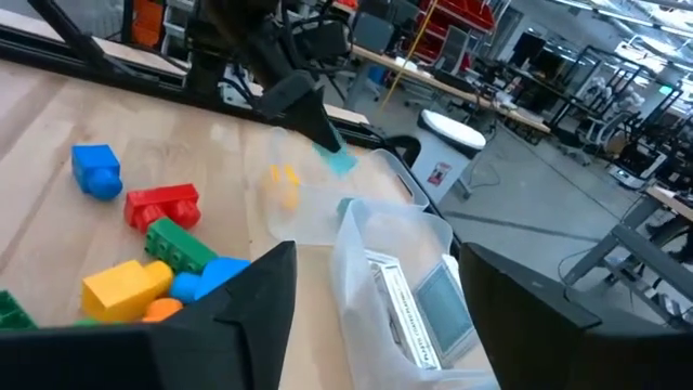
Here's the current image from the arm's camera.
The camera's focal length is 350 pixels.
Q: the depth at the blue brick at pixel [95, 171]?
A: From where the picture was taken, the blue brick at pixel [95, 171] is about 33.7 cm away.
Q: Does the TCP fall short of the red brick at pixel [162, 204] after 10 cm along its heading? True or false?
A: True.
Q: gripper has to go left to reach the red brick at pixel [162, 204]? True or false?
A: True.
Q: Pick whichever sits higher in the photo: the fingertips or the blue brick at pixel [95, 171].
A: In the photo, the blue brick at pixel [95, 171] appears higher than the fingertips.
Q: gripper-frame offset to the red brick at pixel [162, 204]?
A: In the end effector's frame, the offset from the fingertips to the red brick at pixel [162, 204] is 19.3 cm left, 7.1 cm down and 22.0 cm forward.
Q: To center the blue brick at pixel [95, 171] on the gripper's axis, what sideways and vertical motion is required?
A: To center the blue brick at pixel [95, 171] on the tool axis, the gripper moves 25.7 cm left and 4.0 cm down.
